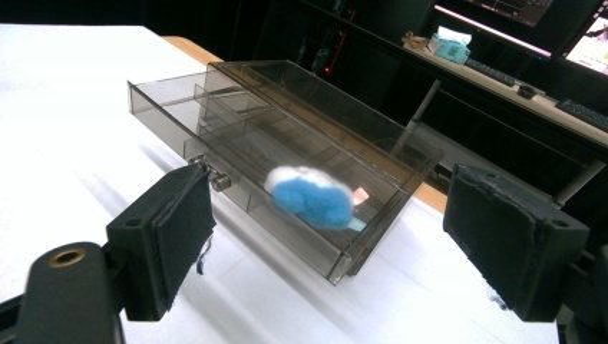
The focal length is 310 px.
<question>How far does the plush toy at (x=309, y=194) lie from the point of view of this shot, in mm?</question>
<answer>196 mm</answer>
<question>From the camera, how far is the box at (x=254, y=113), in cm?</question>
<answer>29 cm</answer>
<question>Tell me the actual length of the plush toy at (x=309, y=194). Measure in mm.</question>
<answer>63 mm</answer>
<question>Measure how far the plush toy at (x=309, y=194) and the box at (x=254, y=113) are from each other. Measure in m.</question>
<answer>0.13 m</answer>
